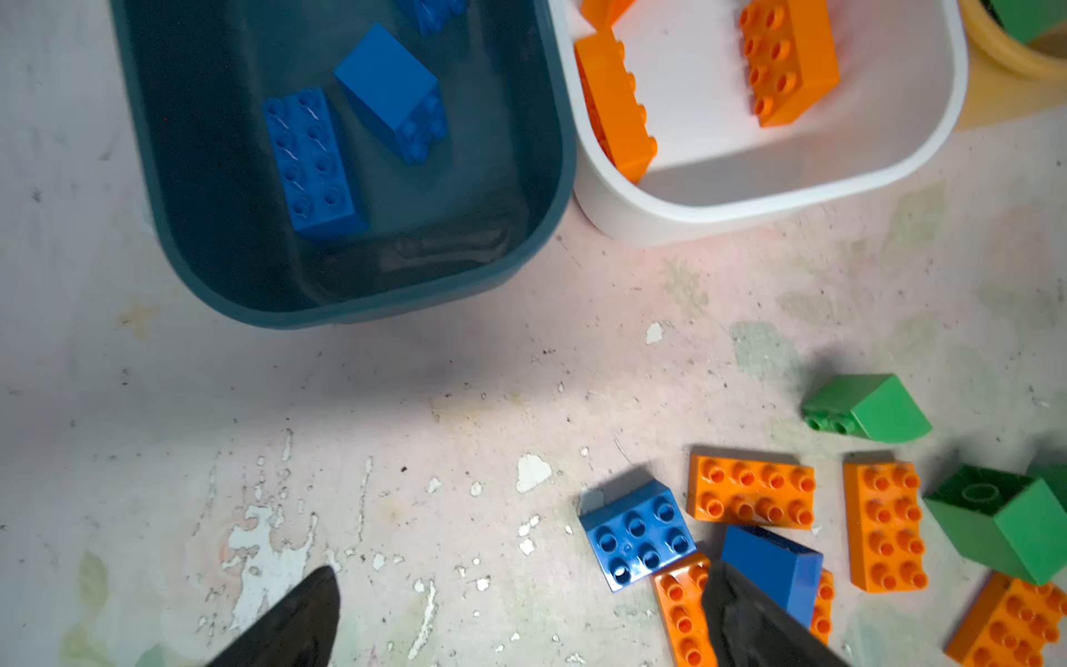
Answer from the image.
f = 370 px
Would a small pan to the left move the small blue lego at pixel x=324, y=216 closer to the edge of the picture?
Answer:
no
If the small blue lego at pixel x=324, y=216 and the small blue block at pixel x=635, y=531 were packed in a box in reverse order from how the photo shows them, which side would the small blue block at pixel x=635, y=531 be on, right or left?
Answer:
left
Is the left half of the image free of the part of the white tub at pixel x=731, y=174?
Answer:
yes
